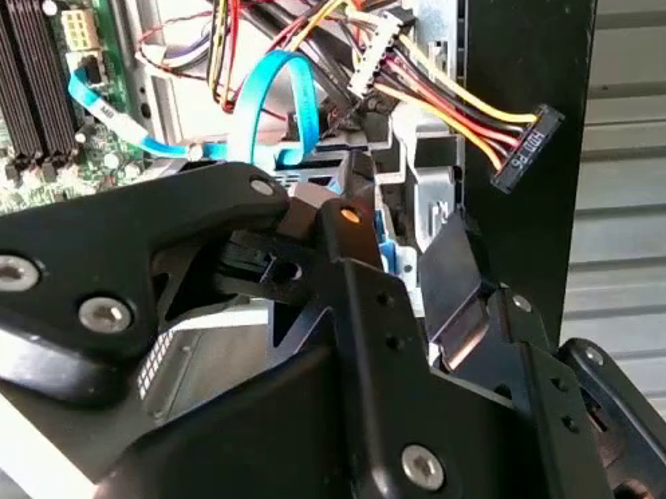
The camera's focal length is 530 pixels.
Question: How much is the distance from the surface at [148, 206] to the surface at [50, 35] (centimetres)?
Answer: Between the surface at [148, 206] and the surface at [50, 35], the distance is 24.8 centimetres.

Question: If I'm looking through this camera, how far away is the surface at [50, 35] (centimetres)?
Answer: From the viewpoint of this photo, the surface at [50, 35] is 28.2 centimetres away.

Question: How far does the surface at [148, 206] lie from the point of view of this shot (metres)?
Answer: The surface at [148, 206] is at a depth of 0.090 metres.

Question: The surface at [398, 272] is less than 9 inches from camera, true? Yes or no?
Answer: yes

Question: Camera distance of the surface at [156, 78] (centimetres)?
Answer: Along the camera's viewing axis, the surface at [156, 78] is 30.5 centimetres out.

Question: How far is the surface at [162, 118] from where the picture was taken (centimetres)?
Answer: From the viewpoint of this photo, the surface at [162, 118] is 31.4 centimetres away.

